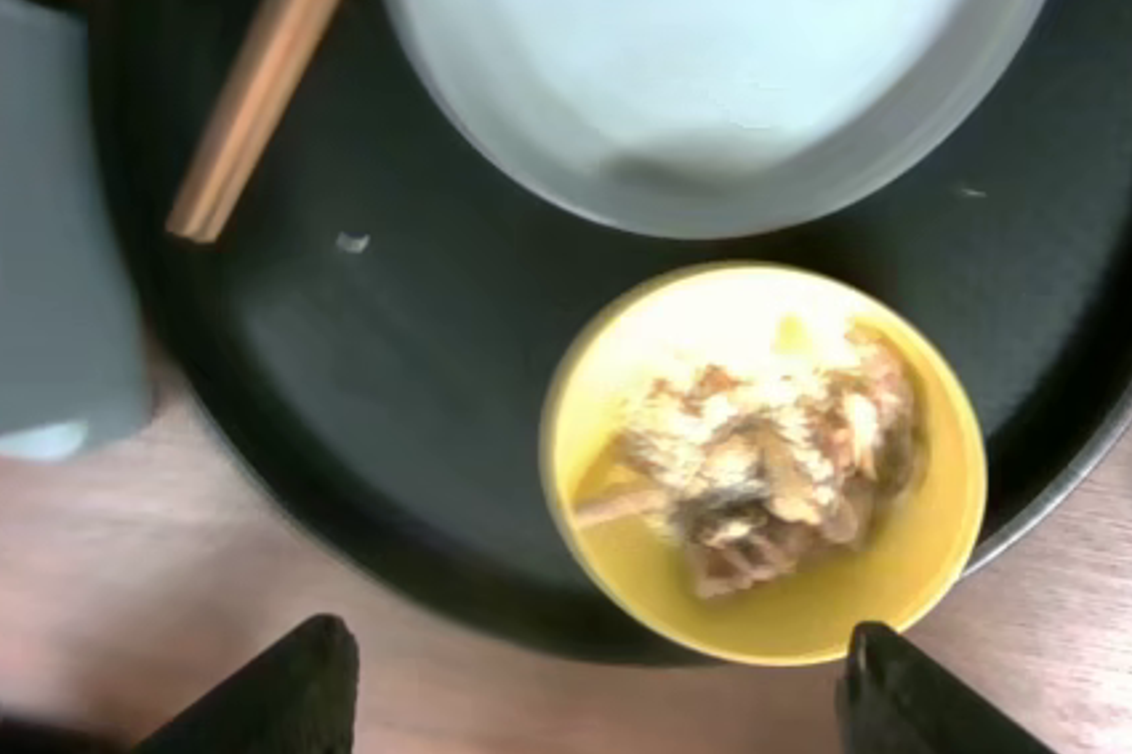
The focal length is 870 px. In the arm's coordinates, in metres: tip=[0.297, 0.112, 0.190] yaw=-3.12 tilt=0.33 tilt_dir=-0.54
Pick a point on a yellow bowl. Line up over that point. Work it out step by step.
Yellow bowl: at (917, 547)
Where the gripper would land: (761, 311)
Gap right in the picture ~ 0.051 m
Gap up in the picture ~ -0.064 m
Picture right, in the arm's axes = (cos(yaw), sin(yaw)) = (cos(-3.12), sin(-3.12)) = (-1.000, -0.022)
Picture up, in the arm's axes = (-sin(yaw), cos(yaw)) = (0.022, -1.000)
Move = gap right * picture right + gap up * picture up = 0.051 * (-1.000, -0.022) + (-0.064) * (0.022, -1.000) = (-0.052, 0.063) m
Target = tip + move = (0.297, 0.112) + (-0.052, 0.063) = (0.245, 0.175) m
Length of the move = sqrt((-0.052)**2 + 0.063**2) = 0.082 m
Lined up already (within 0.02 m)? 0.082 >= 0.02, so no
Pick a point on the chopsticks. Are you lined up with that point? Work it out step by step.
Chopsticks: at (281, 43)
Where the gripper would land: (761, 311)
Gap right in the picture ~ -0.172 m
Gap up in the picture ~ 0.084 m
Picture right, in the arm's axes = (cos(yaw), sin(yaw)) = (cos(-3.12), sin(-3.12)) = (-1.000, -0.022)
Picture up, in the arm's axes = (-sin(yaw), cos(yaw)) = (0.022, -1.000)
Move = gap right * picture right + gap up * picture up = -0.172 * (-1.000, -0.022) + 0.084 * (0.022, -1.000) = (0.174, -0.080) m
Target = tip + move = (0.297, 0.112) + (0.174, -0.080) = (0.471, 0.032) m
Length of the move = sqrt(0.174**2 + (-0.080)**2) = 0.192 m
Lined up (within 0.02 m)? 0.192 >= 0.02, so no
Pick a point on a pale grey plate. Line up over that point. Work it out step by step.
Pale grey plate: at (733, 30)
Where the gripper would land: (761, 311)
Gap right in the picture ~ -0.014 m
Gap up in the picture ~ 0.084 m
Picture right, in the arm's axes = (cos(yaw), sin(yaw)) = (cos(-3.12), sin(-3.12)) = (-1.000, -0.022)
Picture up, in the arm's axes = (-sin(yaw), cos(yaw)) = (0.022, -1.000)
Move = gap right * picture right + gap up * picture up = -0.014 * (-1.000, -0.022) + 0.084 * (0.022, -1.000) = (0.016, -0.084) m
Target = tip + move = (0.297, 0.112) + (0.016, -0.084) = (0.313, 0.028) m
Length of the move = sqrt(0.016**2 + (-0.084)**2) = 0.086 m
Lined up already (within 0.02 m)? 0.086 >= 0.02, so no
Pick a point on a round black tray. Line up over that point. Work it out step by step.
Round black tray: at (281, 403)
Where the gripper would land: (761, 311)
Gap right in the picture ~ -0.190 m
Gap up in the picture ~ -0.053 m
Picture right, in the arm's axes = (cos(yaw), sin(yaw)) = (cos(-3.12), sin(-3.12)) = (-1.000, -0.022)
Picture up, in the arm's axes = (-sin(yaw), cos(yaw)) = (0.022, -1.000)
Move = gap right * picture right + gap up * picture up = -0.190 * (-1.000, -0.022) + (-0.053) * (0.022, -1.000) = (0.189, 0.057) m
Target = tip + move = (0.297, 0.112) + (0.189, 0.057) = (0.486, 0.169) m
Length of the move = sqrt(0.189**2 + 0.057**2) = 0.197 m
Lined up already (within 0.02 m)? 0.197 >= 0.02, so no
